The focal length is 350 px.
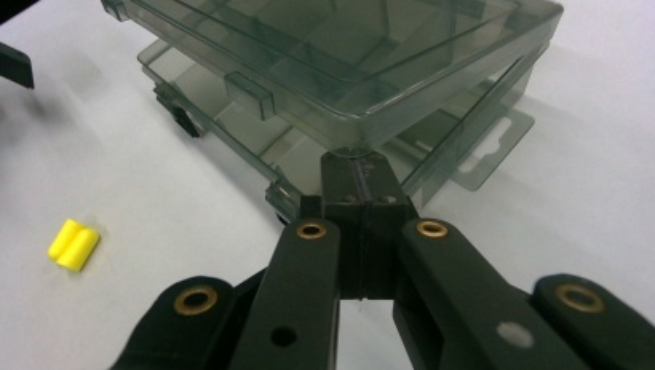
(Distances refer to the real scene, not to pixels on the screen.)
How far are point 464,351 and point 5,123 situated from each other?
1.303 ft

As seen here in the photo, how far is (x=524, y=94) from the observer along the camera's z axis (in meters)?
0.19

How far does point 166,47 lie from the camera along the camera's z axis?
228 mm

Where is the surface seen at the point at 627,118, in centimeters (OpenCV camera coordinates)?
(14.2, -3.2, 16.5)

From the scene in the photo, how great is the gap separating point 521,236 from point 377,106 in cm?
9.9

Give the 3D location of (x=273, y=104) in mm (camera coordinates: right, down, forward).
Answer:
(-16, -24, 105)

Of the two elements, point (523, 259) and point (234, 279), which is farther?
point (234, 279)

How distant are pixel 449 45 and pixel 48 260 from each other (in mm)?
246

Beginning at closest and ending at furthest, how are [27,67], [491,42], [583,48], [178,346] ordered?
[178,346] < [491,42] < [583,48] < [27,67]

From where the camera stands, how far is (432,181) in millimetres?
151

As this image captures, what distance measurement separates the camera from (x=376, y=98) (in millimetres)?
96

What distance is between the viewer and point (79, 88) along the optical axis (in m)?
0.30

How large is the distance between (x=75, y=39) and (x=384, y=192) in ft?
1.33

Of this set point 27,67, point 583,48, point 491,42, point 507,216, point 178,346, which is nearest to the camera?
point 178,346

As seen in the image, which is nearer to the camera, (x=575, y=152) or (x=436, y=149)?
(x=436, y=149)

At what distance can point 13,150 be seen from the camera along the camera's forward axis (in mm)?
275

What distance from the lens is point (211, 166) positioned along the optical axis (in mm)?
213

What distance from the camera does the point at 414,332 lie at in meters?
0.07

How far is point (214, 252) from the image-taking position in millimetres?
181

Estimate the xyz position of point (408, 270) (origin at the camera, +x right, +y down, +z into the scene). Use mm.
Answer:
(17, 18, 71)

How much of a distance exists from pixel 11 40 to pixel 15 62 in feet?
0.67

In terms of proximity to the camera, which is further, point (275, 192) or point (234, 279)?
point (234, 279)

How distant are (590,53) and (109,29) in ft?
1.31
